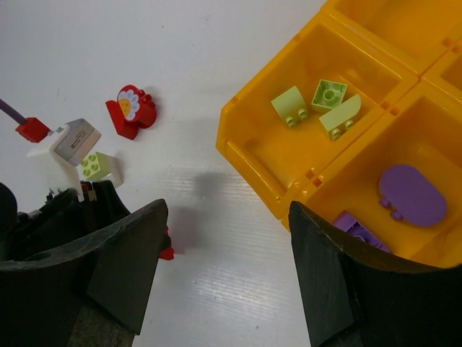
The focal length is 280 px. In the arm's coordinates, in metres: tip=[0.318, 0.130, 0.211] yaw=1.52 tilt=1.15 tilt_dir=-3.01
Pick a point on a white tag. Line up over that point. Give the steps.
White tag: pixel (74, 141)
Where the gripper would land: (297, 225)
Gap right in the picture ≈ -0.157 m
Gap up in the picture ≈ 0.066 m
Picture right, in the arm's axes = (cos(yaw), sin(yaw)) = (cos(1.52), sin(1.52)) = (0.051, 0.999)
Picture up, in the arm's axes = (-sin(yaw), cos(yaw)) = (-0.999, 0.051)
Move = gap right · picture right + gap up · picture up = -0.157 · (0.051, 0.999) + 0.066 · (-0.999, 0.051) = (-0.074, -0.153) m
Target = tip + move = (0.318, 0.130) + (-0.074, -0.153) = (0.244, -0.023) m
Distance to move = √((-0.074)² + (-0.153)²) = 0.170 m
Lined up before the move (within 0.02 m)? 0.170 ≥ 0.02, so no
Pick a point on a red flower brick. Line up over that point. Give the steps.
Red flower brick: pixel (130, 110)
Where the gripper would land: (297, 225)
Gap right in the picture ≈ -0.224 m
Gap up in the picture ≈ 0.165 m
Picture right, in the arm's axes = (cos(yaw), sin(yaw)) = (cos(1.52), sin(1.52)) = (0.051, 0.999)
Picture up, in the arm's axes = (-sin(yaw), cos(yaw)) = (-0.999, 0.051)
Move = gap right · picture right + gap up · picture up = -0.224 · (0.051, 0.999) + 0.165 · (-0.999, 0.051) = (-0.176, -0.215) m
Target = tip + move = (0.318, 0.130) + (-0.176, -0.215) = (0.142, -0.085) m
Distance to move = √((-0.176)² + (-0.215)²) = 0.278 m
Lined up before the move (within 0.02 m)? 0.278 ≥ 0.02, so no
